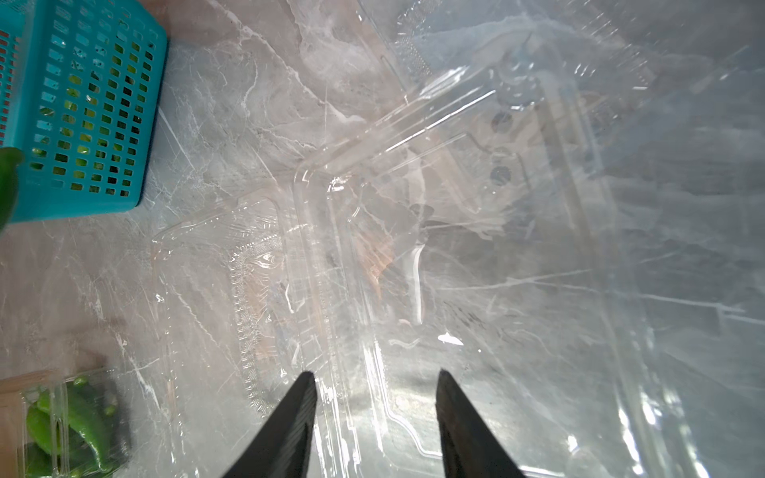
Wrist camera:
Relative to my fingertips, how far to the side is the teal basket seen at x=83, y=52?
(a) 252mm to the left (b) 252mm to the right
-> (a)
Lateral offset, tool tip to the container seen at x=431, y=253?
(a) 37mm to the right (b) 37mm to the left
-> (a)
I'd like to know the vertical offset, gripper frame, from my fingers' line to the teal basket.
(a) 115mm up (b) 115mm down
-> (a)
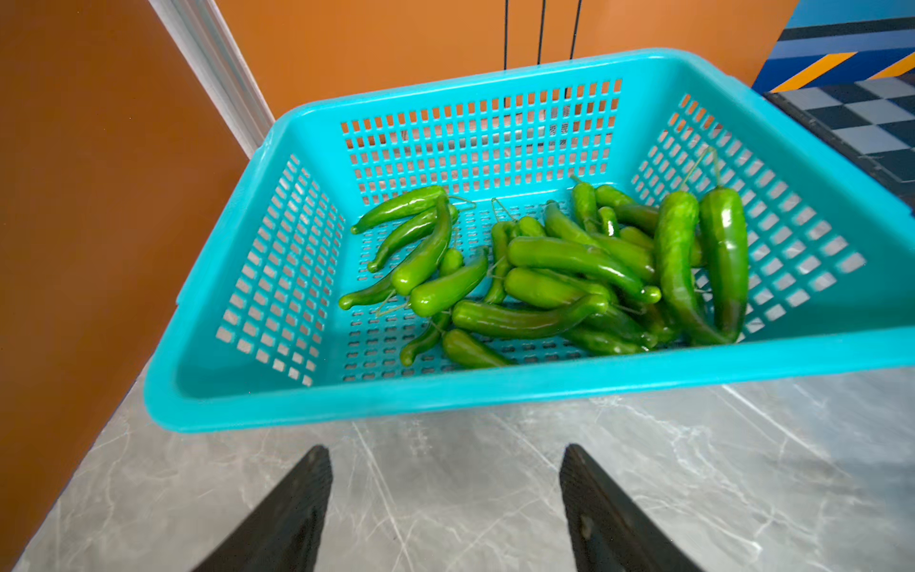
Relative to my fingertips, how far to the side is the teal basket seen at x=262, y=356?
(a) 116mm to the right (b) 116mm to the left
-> (b)
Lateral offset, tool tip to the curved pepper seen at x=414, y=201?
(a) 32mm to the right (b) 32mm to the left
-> (b)
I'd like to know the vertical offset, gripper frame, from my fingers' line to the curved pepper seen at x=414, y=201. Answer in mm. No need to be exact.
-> 14mm up
